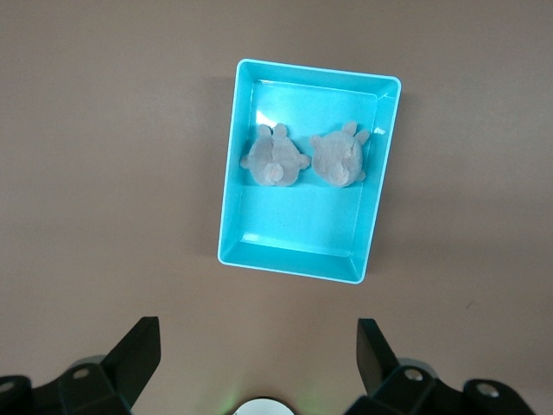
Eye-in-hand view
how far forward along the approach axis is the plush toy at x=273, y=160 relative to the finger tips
approximately 38.9 centimeters
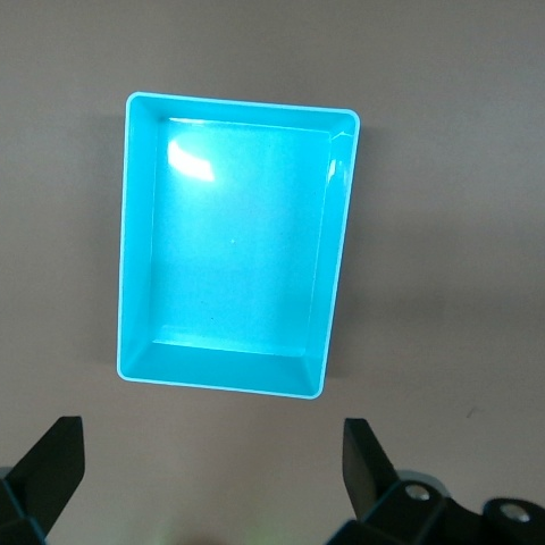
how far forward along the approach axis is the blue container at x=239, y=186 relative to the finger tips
approximately 41.1 centimeters
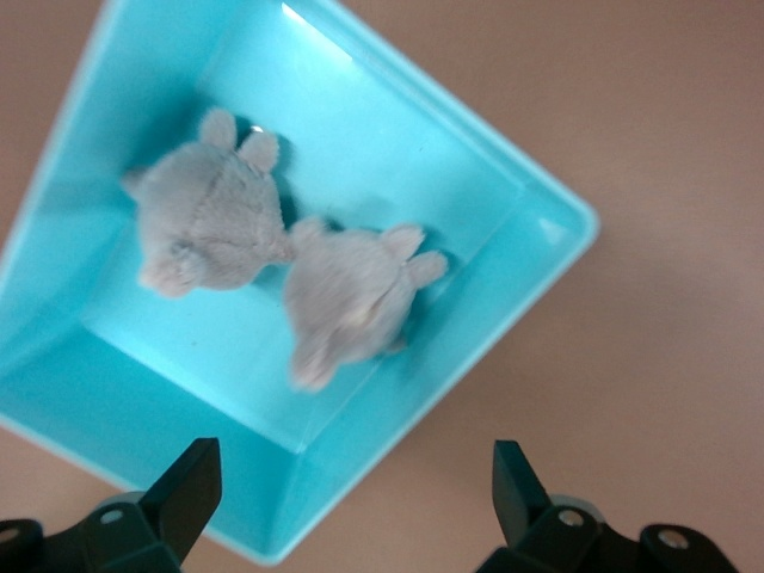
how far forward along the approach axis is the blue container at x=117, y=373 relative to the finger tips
approximately 20.1 centimeters
